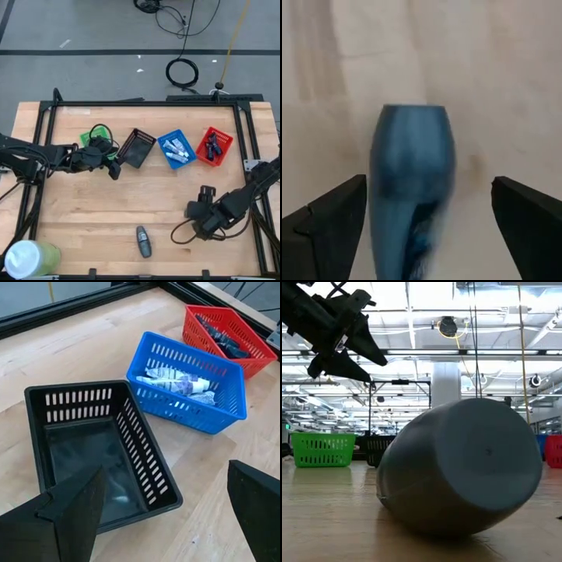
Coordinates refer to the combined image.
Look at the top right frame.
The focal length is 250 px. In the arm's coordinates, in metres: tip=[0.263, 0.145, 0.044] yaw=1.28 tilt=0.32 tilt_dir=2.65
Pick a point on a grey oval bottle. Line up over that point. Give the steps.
Grey oval bottle: at (412, 175)
Spot straight below the gripper: (426, 183)
Gap right in the picture: about -0.007 m
Gap up in the picture: about 0.004 m
Picture right, in the arm's axes = (cos(yaw), sin(yaw)) = (cos(1.28), sin(1.28)) = (0.287, 0.958)
Picture up, in the arm's axes = (-sin(yaw), cos(yaw)) = (-0.958, 0.287)
Move = gap right * picture right + gap up * picture up = -0.007 * (0.287, 0.958) + 0.004 * (-0.958, 0.287) = (-0.006, -0.006) m
New position = tip + move = (0.263, 0.145) + (-0.006, -0.006) = (0.257, 0.139) m
Distance to move = sqrt((-0.006)^2 + (-0.006)^2) = 0.008 m
Lined up already (within 0.02 m)? 0.008 < 0.02, so yes
